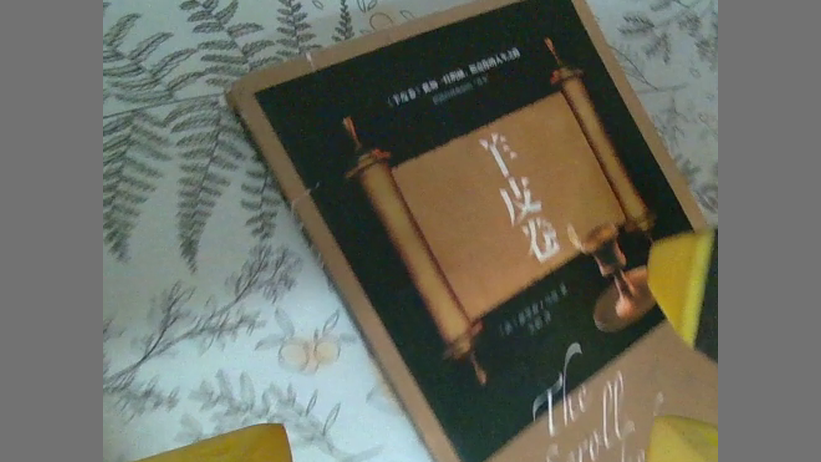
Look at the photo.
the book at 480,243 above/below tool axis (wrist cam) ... up by 0.005 m
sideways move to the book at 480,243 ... right by 0.005 m
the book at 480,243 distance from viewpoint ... 0.171 m
